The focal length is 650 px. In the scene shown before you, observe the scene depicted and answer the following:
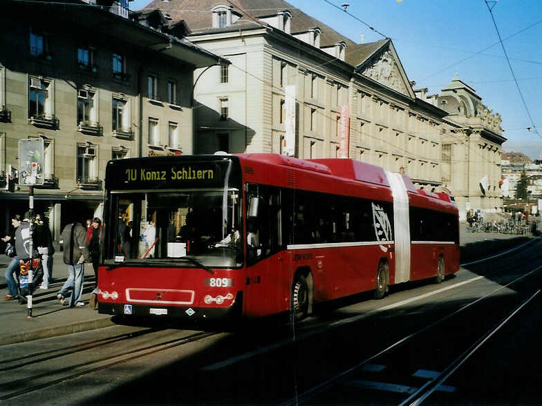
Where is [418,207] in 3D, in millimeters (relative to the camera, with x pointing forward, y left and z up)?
(19444, -4383, -134)

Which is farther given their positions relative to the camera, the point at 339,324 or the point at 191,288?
the point at 339,324

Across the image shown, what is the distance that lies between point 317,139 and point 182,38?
29.8 ft

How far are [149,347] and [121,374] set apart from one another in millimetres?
1740

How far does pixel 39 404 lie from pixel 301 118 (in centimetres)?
2743

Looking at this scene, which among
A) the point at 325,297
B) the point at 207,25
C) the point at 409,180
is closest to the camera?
the point at 325,297

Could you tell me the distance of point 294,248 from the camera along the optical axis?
11457 mm

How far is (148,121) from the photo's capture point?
3332 centimetres

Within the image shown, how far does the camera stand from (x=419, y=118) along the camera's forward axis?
67.7 meters

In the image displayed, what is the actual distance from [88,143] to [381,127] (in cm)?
3122

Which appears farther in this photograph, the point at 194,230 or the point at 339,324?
the point at 339,324

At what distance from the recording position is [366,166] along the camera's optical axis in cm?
1565

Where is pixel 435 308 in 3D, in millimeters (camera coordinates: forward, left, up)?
(14203, -3576, -2301)

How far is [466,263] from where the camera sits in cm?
3496

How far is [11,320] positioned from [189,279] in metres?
3.38

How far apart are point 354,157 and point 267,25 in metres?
21.7

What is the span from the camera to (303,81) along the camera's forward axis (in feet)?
109

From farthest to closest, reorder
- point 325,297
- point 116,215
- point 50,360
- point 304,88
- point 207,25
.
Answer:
point 207,25
point 304,88
point 325,297
point 116,215
point 50,360

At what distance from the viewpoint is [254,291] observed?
10029mm

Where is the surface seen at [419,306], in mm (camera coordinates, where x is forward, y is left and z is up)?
(14615, -3325, -2322)

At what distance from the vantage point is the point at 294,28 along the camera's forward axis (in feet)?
92.4

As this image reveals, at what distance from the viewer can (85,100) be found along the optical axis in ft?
93.8

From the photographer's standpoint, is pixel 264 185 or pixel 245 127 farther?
pixel 245 127
